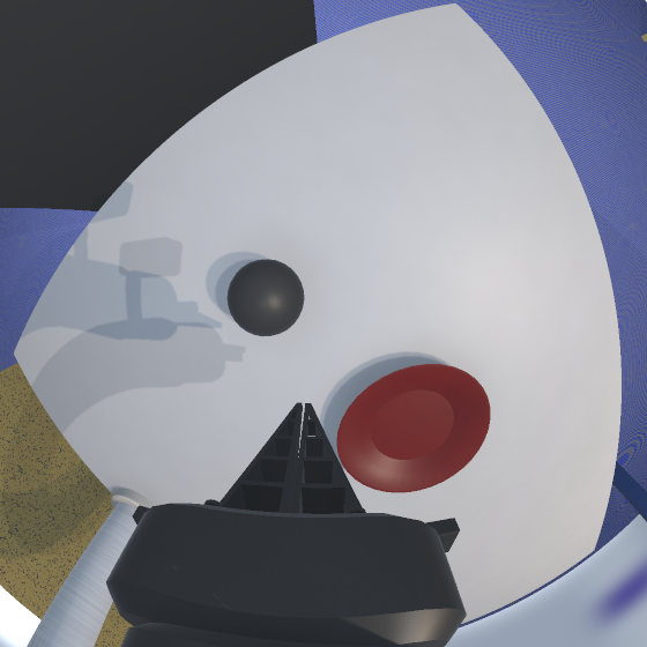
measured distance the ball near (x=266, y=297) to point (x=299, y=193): 0.09 metres.
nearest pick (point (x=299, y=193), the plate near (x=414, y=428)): Point (x=299, y=193).
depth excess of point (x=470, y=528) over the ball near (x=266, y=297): 0.13 metres.
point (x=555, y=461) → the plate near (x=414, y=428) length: 0.25 metres.
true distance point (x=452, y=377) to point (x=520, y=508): 0.31 metres.
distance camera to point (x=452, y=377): 0.23 metres.
